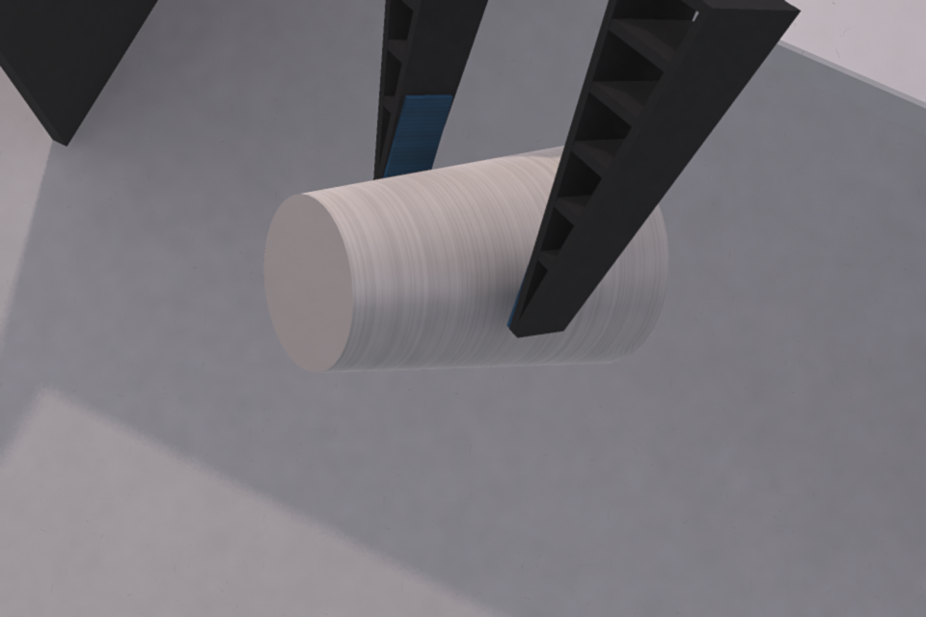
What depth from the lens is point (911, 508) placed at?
1539mm

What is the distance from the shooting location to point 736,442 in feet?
5.120

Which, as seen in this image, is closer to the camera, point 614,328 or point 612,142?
point 612,142

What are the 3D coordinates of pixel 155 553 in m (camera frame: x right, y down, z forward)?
(-0.338, 0.270, 1.525)

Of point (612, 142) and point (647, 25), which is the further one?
point (612, 142)

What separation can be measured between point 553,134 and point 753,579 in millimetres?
568

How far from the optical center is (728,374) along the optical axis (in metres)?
1.583

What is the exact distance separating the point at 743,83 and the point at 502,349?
11.0 centimetres

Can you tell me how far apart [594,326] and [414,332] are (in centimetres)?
6.1

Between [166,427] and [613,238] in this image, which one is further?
[166,427]

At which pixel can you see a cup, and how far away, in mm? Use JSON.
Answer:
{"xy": [443, 274], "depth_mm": 374}

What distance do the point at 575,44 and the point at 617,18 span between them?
140.1 cm

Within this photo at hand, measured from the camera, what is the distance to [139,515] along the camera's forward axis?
153.7 centimetres

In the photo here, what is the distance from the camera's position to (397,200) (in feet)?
1.239

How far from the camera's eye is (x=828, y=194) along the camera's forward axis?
5.398ft

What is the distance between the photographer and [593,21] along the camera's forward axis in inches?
67.33

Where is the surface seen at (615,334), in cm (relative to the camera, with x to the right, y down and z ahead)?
(4.6, 0.8, 41.4)

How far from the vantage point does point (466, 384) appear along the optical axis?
5.183 ft
